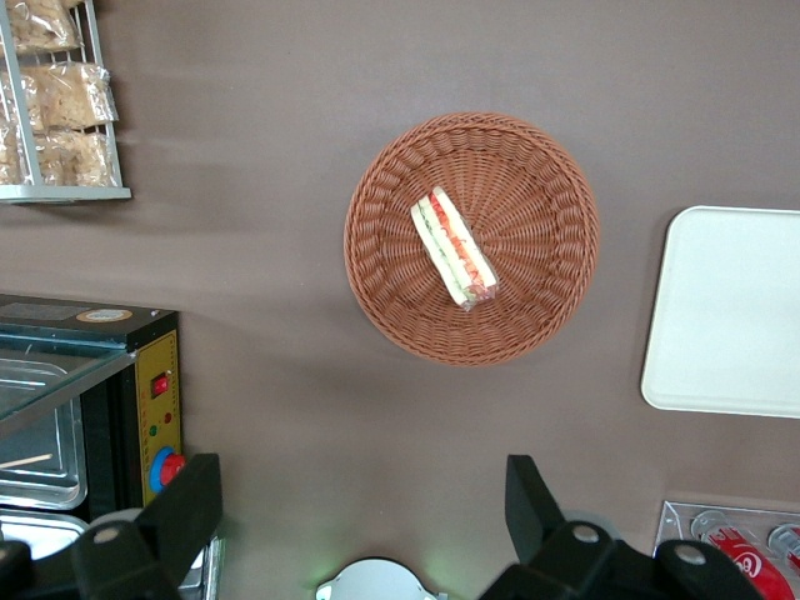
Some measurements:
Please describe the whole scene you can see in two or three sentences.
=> A round woven basket holding a wrapped sandwich sits on a plain grey-brown surface, with a white tray to its right. On the left are a rack of clear-wrapped food and a black appliance with a yellow control panel, and red cans lie in a clear container at the lower right. Black gripper parts show along the bottom edge.
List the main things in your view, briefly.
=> Wicker basket, sandwich, white tray, rack of wrapped food, black and yellow appliance, red cans
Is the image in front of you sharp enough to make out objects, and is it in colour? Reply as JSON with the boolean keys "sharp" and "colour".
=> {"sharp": true, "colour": true}
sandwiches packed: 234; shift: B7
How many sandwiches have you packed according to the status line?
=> 234 sandwiches
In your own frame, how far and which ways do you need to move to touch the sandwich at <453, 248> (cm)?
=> 6.8 centimeters right, then 5.4 centimeters up, then 37.4 centimeters forward
